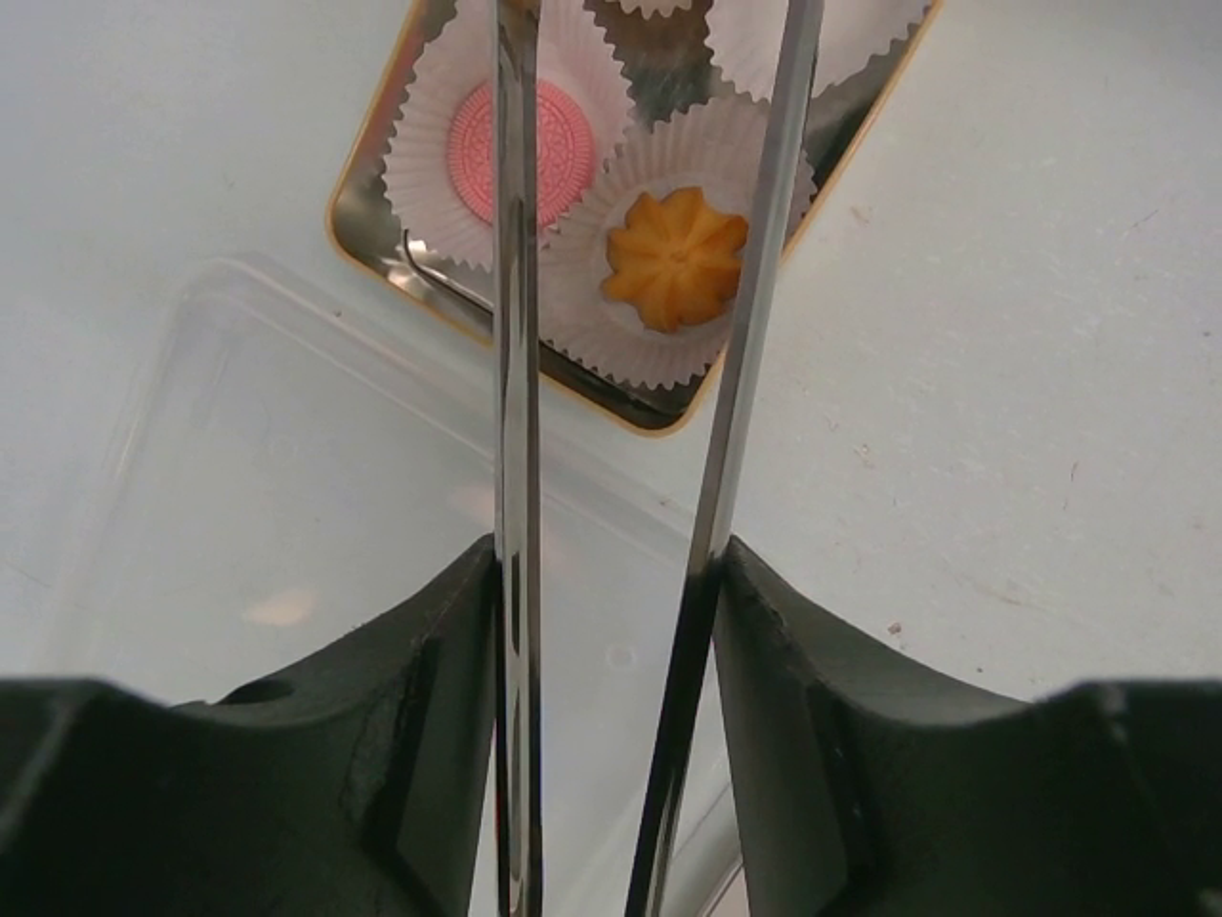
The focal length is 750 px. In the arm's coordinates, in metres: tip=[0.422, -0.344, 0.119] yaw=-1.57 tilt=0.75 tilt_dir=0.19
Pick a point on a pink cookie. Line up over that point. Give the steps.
Pink cookie: at (566, 138)
Spot straight below the gripper: (667, 474)
Offset right in the image ≈ -0.027 m
Offset up in the image ≈ 0.102 m
Image right, in the arm's axes = (cos(yaw), sin(yaw)) = (cos(-1.57), sin(-1.57)) = (0.001, -1.000)
Image up, in the arm's axes = (-sin(yaw), cos(yaw)) = (1.000, 0.001)
Move = offset right × image right + offset up × image up = -0.027 × (0.001, -1.000) + 0.102 × (1.000, 0.001) = (0.102, 0.027) m
New position = tip + move = (0.422, -0.344) + (0.102, 0.027) = (0.524, -0.317) m
Distance to move = √(0.102² + 0.027²) = 0.106 m
Lined up to begin with (within 0.02 m)? 0.106 ≥ 0.02, so no
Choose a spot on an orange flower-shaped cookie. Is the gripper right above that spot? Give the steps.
Orange flower-shaped cookie: at (676, 266)
Spot straight below the gripper: (667, 474)
Offset right in the image ≈ 0.005 m
Offset up in the image ≈ 0.065 m
Image right, in the arm's axes = (cos(yaw), sin(yaw)) = (cos(-1.57), sin(-1.57)) = (0.001, -1.000)
Image up, in the arm's axes = (-sin(yaw), cos(yaw)) = (1.000, 0.001)
Move = offset right × image right + offset up × image up = 0.005 × (0.001, -1.000) + 0.065 × (1.000, 0.001) = (0.065, -0.005) m
New position = tip + move = (0.422, -0.344) + (0.065, -0.005) = (0.487, -0.349) m
Distance to move = √(0.065² + (-0.005)²) = 0.065 m
Lined up (within 0.02 m)? 0.065 ≥ 0.02, so no
